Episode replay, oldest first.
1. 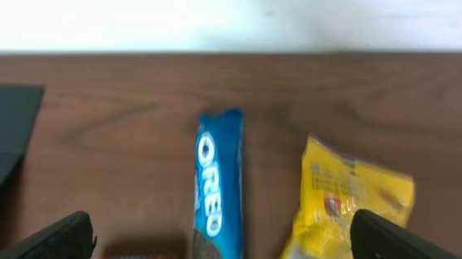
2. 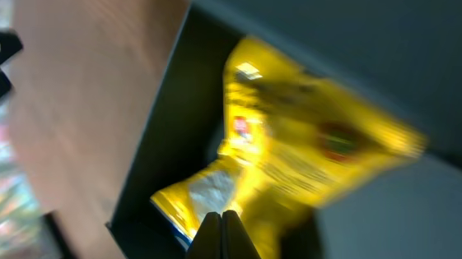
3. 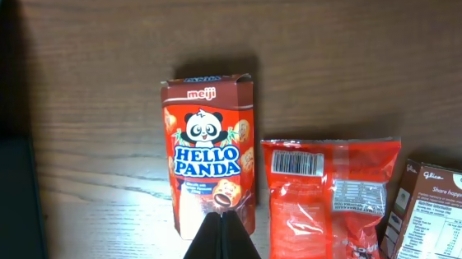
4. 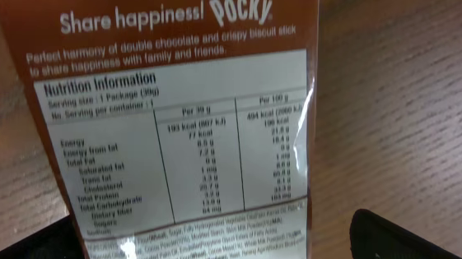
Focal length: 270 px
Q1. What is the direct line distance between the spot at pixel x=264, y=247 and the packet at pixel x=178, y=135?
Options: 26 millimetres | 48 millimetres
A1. 48 millimetres

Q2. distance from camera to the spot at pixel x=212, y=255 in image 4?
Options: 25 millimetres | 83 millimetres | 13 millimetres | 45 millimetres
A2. 83 millimetres

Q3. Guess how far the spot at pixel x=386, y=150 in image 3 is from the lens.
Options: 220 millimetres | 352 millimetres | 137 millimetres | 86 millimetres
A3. 220 millimetres

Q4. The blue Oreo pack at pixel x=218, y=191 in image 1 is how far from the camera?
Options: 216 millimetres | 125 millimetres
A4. 216 millimetres

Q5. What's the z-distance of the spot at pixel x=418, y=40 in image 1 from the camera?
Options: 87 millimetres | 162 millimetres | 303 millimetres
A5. 303 millimetres

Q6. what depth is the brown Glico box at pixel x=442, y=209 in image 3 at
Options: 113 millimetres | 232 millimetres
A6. 232 millimetres

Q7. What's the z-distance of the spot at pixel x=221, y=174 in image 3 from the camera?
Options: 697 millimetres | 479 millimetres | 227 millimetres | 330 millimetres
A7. 227 millimetres

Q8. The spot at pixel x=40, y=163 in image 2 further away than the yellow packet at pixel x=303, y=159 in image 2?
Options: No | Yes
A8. Yes

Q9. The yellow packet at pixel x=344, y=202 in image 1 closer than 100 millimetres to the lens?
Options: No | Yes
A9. No

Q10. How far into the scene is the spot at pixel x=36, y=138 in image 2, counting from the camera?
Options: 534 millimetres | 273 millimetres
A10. 534 millimetres

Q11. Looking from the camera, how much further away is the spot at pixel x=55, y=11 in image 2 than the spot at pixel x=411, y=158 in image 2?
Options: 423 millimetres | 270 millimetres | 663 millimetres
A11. 270 millimetres

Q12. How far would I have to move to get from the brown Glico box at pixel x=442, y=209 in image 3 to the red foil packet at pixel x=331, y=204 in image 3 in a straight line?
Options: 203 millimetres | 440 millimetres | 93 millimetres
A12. 93 millimetres

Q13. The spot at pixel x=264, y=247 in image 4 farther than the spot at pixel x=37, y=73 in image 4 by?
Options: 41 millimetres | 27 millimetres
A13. 27 millimetres

